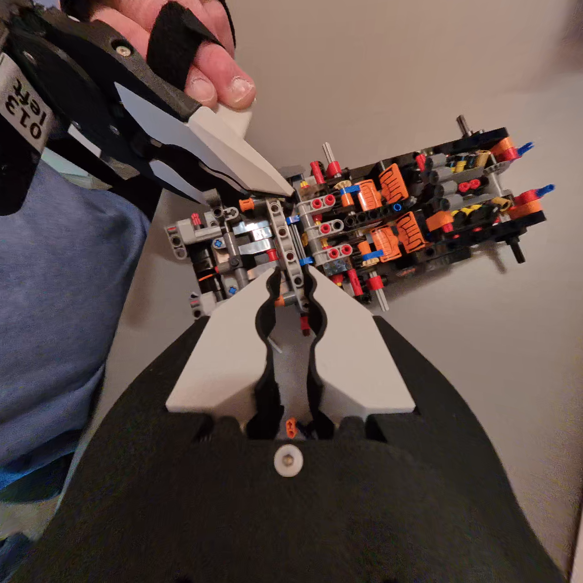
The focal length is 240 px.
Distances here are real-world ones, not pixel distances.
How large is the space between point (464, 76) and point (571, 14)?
0.080 meters

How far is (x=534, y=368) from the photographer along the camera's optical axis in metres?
0.178

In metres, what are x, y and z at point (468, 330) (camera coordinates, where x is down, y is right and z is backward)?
(0.031, 0.140, -0.193)

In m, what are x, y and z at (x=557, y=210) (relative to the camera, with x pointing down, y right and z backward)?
(-0.061, 0.201, -0.184)

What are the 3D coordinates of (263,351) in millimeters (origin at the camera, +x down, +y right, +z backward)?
(19, -9, -79)

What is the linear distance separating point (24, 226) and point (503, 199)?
0.417 m

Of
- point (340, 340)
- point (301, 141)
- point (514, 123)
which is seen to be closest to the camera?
point (340, 340)

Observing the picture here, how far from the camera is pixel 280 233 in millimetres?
151

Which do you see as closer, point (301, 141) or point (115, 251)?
point (301, 141)

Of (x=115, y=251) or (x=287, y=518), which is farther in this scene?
(x=115, y=251)

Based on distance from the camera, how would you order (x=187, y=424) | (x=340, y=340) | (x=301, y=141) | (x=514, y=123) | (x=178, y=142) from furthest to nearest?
(x=301, y=141)
(x=514, y=123)
(x=178, y=142)
(x=340, y=340)
(x=187, y=424)

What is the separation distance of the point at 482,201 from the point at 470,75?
13.3 cm

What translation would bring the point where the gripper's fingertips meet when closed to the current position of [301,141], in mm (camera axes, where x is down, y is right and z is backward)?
(-145, 10, -107)

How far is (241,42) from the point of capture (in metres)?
0.301

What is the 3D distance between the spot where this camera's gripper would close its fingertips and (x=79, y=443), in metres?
0.371

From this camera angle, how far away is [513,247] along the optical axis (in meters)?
0.178

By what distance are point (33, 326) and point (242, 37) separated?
0.400 m

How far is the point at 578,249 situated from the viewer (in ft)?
0.583

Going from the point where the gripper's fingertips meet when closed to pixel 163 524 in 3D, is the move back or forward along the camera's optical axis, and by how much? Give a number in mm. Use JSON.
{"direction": "back", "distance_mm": 111}

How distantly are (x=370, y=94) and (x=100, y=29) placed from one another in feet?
0.731

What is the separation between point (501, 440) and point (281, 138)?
0.333 m

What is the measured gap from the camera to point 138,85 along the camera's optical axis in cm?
11.7

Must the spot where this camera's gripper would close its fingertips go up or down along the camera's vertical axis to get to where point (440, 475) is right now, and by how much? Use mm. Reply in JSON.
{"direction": "down", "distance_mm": 51}

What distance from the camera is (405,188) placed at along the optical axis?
0.153 m

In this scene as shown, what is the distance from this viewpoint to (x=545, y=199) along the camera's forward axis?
0.187 m

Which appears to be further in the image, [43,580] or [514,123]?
[514,123]

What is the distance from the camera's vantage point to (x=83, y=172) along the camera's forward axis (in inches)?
51.66
